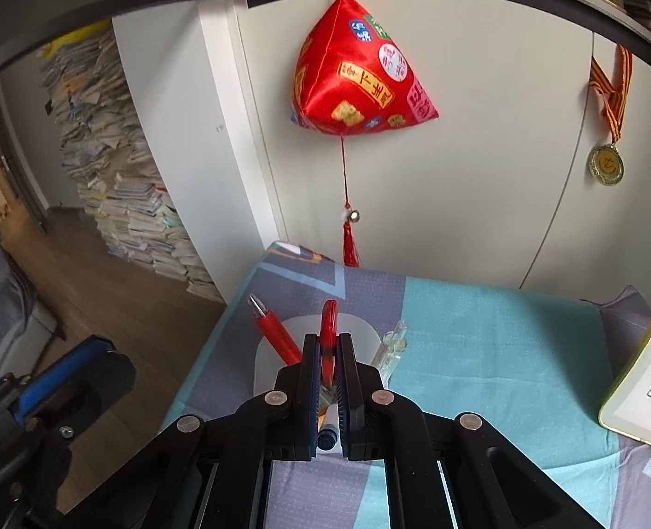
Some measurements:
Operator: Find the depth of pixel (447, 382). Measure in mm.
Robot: 209 mm
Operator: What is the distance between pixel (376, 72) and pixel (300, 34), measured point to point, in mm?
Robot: 175 mm
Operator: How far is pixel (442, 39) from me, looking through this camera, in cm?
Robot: 25.9 cm
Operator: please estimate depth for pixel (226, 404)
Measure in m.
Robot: 0.215 m
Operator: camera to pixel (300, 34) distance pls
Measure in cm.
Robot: 31.1 cm
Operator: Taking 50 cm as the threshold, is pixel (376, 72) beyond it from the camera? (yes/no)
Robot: no
